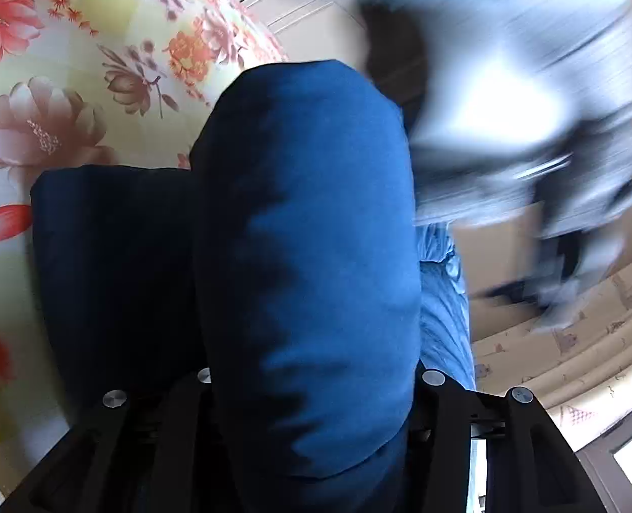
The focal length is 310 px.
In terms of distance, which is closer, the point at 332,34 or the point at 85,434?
the point at 85,434

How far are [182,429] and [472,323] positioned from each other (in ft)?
4.55

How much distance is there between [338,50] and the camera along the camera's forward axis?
123.3 centimetres

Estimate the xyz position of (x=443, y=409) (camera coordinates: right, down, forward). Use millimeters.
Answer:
(34, 40, 70)

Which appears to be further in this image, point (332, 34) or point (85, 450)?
point (332, 34)

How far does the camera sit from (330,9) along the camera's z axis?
121.8cm

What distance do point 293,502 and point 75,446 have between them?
0.183 feet

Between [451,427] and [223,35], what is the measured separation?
36.6 cm

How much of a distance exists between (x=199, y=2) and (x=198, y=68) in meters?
0.09

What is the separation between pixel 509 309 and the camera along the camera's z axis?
1.17 metres

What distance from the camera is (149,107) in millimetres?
176

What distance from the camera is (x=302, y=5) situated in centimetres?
125.3

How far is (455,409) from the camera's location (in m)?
0.07

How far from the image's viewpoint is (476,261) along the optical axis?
120.8 centimetres

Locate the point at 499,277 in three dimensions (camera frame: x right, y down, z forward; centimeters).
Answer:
(79.6, 9.7, 118.1)

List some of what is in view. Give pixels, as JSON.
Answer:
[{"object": "blue jacket", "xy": [307, 236]}]

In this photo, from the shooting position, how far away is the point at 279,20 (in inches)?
50.75

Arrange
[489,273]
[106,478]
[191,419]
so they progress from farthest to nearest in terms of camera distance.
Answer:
[489,273] > [191,419] > [106,478]
